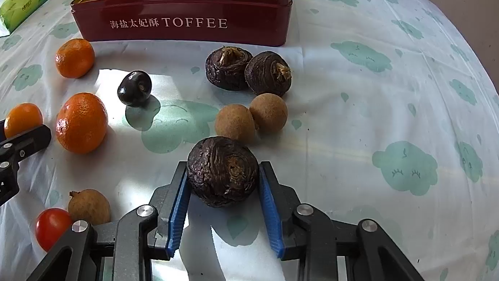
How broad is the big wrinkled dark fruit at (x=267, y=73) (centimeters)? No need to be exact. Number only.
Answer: 3
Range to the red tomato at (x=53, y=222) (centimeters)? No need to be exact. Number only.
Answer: 8
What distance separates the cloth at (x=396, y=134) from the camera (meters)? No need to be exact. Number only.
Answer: 0.14
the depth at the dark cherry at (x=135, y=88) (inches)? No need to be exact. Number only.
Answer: 6
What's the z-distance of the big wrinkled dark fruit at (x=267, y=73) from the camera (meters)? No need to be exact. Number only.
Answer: 0.14
